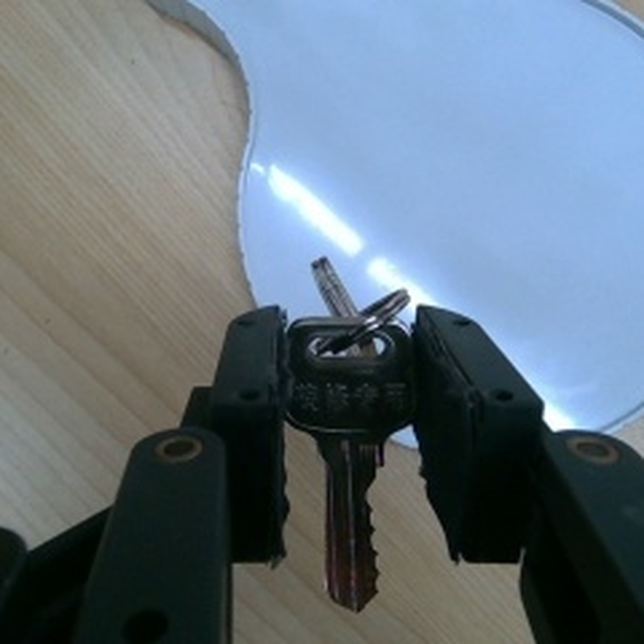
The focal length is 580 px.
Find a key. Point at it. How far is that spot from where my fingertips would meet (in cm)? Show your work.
Where the fingertips would meet: at (345, 366), depth ~ 11.2 cm
Key: at (352, 390), depth ~ 9.1 cm
Ahead = object depth - fingertip depth = 9.1 - 11.2 = -2.1 cm
Right of the fingertips ~ 0.0 cm
Down from the fingertips ~ 0.2 cm
Distance = sqrt(ahead**2 + right**2 + down**2) = sqrt((-2.1)**2 + 0.0**2 + 0.2**2) = 2.1 cm
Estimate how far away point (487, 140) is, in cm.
20.1
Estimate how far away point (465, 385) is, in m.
0.077
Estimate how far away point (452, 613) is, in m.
0.197
